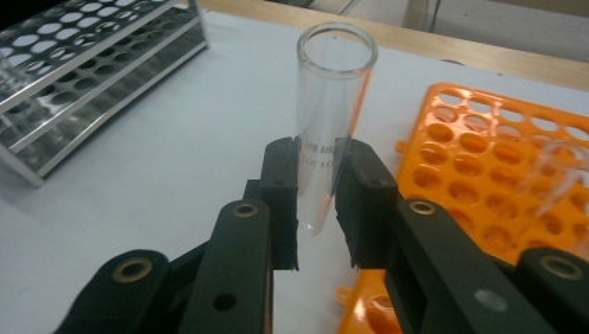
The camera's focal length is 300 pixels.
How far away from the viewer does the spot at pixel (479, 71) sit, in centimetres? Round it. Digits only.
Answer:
34
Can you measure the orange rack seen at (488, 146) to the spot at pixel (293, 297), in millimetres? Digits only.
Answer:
166
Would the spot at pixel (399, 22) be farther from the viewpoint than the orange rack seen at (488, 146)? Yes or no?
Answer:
yes
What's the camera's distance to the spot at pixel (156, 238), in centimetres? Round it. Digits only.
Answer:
22
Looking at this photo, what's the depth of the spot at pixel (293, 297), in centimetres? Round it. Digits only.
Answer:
20
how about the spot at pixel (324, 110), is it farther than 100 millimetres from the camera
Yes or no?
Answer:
no
